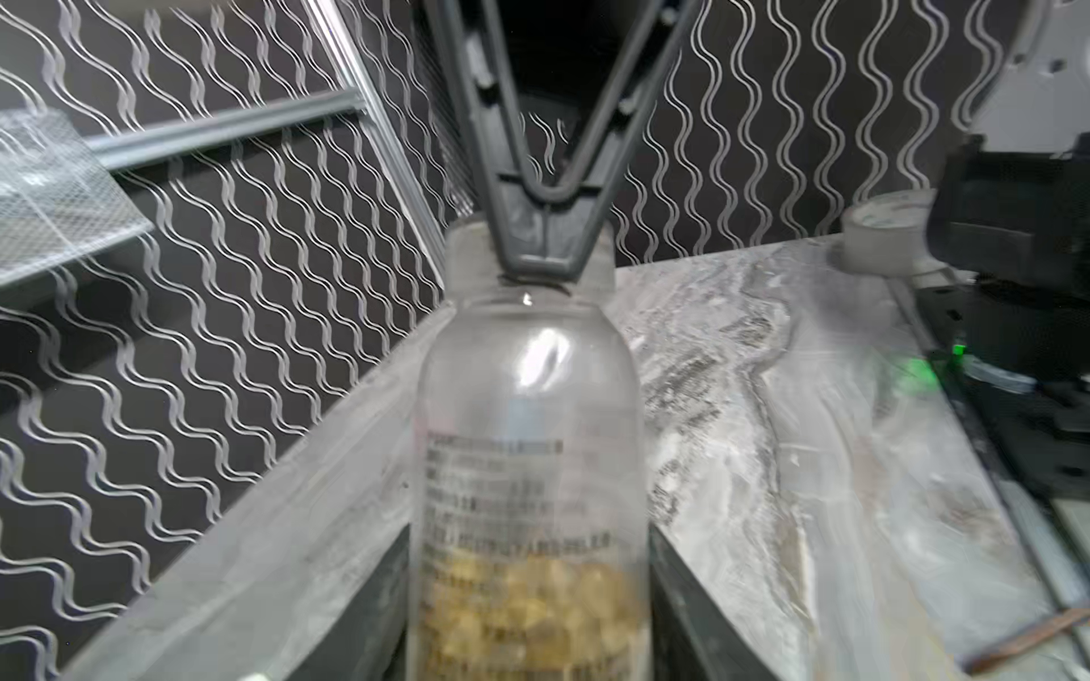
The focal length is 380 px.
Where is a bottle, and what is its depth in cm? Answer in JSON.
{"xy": [528, 554], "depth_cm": 6.2}
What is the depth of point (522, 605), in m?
0.061
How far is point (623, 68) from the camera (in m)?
0.067
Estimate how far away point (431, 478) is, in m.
0.071
